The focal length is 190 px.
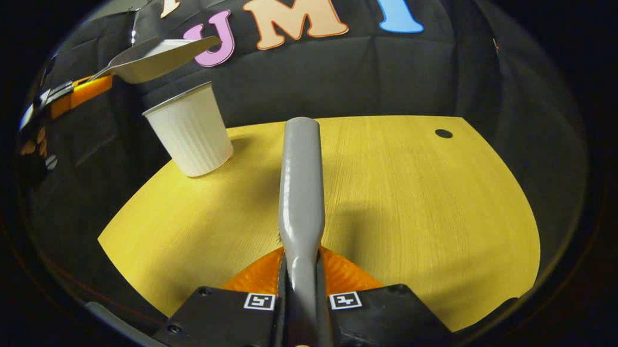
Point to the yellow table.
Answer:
(425, 217)

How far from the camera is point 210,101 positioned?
12.85 inches

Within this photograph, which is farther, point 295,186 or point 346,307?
point 295,186

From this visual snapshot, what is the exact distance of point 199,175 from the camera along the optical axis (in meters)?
0.386

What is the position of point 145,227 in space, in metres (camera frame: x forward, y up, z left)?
(0.268, -0.133, 0.338)

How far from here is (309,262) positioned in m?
0.098

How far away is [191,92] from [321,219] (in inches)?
13.91

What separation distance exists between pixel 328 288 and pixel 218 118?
15.70 inches

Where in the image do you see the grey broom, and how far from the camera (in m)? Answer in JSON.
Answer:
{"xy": [301, 188], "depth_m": 0.120}

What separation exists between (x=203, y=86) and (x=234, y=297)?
1.288 feet

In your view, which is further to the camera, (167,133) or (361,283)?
(167,133)

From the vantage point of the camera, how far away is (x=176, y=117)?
0.288 metres

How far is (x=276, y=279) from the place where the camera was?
0.085 m

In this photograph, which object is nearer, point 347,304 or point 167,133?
point 347,304

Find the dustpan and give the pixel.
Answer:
[158,60]

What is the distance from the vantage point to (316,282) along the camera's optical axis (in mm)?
90

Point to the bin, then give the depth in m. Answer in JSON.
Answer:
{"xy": [189, 129], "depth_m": 0.317}

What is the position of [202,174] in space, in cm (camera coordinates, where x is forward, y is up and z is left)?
(38.7, -0.5, 24.5)

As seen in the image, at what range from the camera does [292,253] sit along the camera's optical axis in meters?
0.101

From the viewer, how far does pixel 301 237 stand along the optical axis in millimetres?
105

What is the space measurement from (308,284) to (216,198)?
0.289m
